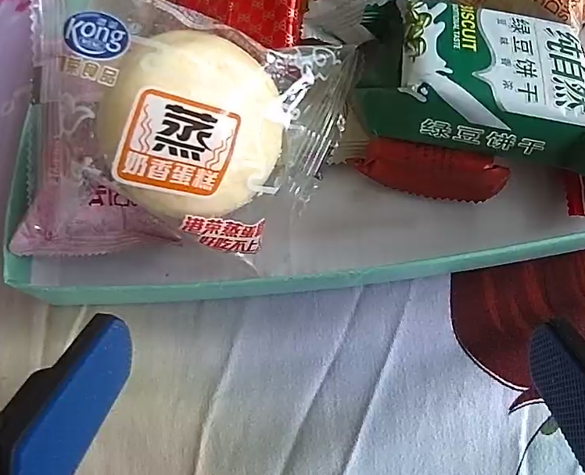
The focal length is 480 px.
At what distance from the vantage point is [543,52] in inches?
4.90

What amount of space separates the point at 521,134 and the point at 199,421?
13.9cm

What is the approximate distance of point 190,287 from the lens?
149 mm

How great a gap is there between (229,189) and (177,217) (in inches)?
0.68

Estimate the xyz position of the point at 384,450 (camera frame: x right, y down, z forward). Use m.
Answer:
(0.028, 0.070, 0.143)

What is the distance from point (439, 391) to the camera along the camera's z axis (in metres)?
0.146

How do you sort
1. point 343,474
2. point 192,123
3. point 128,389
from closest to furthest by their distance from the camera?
point 192,123 < point 343,474 < point 128,389

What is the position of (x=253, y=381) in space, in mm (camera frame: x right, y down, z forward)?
(-13, 49, 159)

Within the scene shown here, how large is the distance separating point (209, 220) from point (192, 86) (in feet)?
0.131

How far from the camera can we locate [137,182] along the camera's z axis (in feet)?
0.401

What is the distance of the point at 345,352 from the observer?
0.158 metres

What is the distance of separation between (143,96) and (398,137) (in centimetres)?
7.8

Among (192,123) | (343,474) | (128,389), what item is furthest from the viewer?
(128,389)

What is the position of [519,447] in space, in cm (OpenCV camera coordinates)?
(7.2, 7.1, 13.5)

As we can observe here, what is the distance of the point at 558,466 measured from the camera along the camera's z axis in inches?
5.10

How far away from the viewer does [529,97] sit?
11.9cm

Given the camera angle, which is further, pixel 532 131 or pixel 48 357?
pixel 48 357

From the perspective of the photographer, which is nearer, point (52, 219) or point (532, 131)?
point (532, 131)

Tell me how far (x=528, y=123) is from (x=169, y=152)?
100 millimetres

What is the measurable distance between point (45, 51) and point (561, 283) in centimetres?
18.1

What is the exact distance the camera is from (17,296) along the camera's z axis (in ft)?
0.608

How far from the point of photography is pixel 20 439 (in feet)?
0.214

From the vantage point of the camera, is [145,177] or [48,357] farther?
[48,357]
